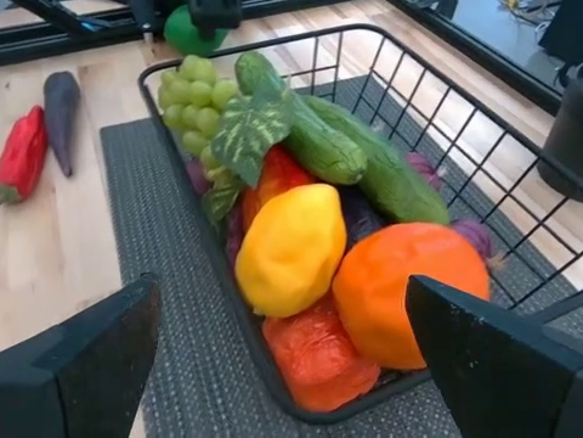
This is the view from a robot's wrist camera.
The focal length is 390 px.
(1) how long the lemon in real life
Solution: I'd say 7.7 cm.
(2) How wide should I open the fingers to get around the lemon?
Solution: Something like 5.2 cm.
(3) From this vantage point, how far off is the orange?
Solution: Roughly 18.1 cm from the viewpoint.
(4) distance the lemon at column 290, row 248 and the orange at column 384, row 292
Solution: That's roughly 5.0 cm.
